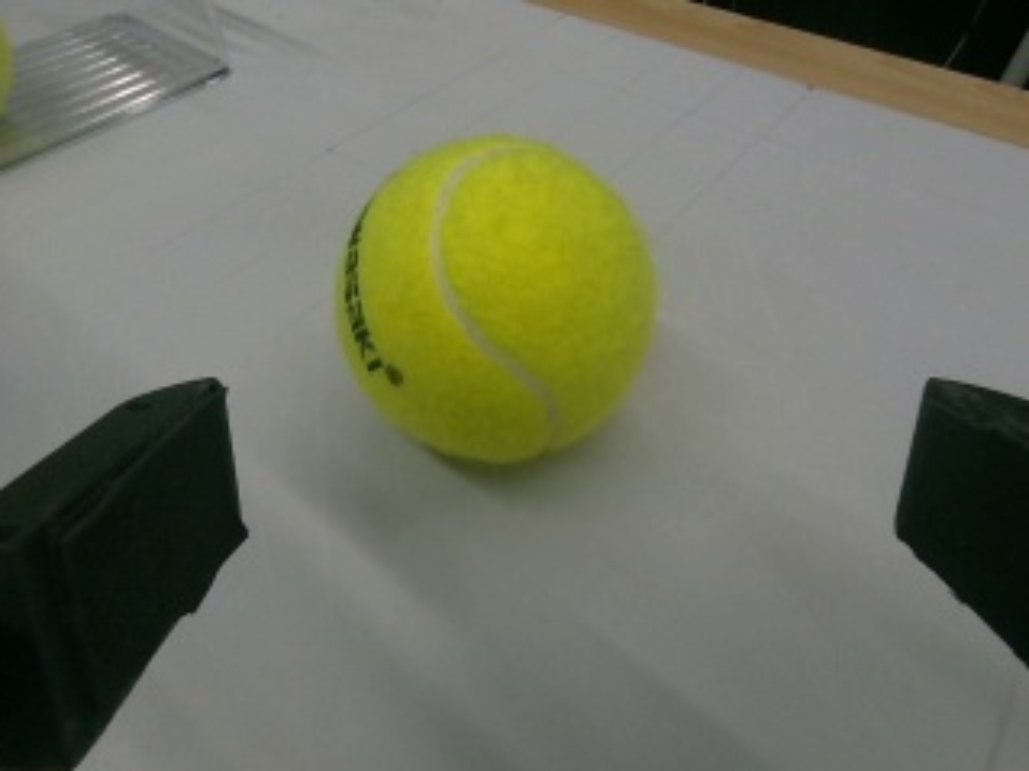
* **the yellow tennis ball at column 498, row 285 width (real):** 59 mm.
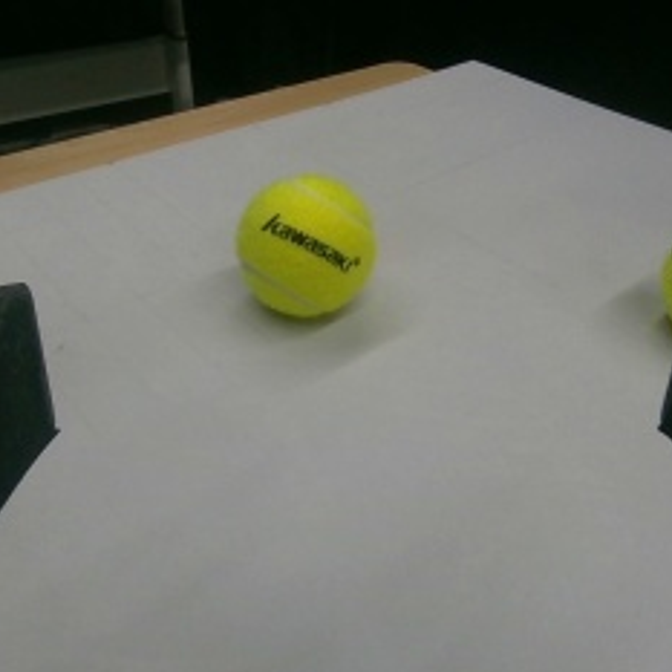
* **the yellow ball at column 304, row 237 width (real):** 62 mm.
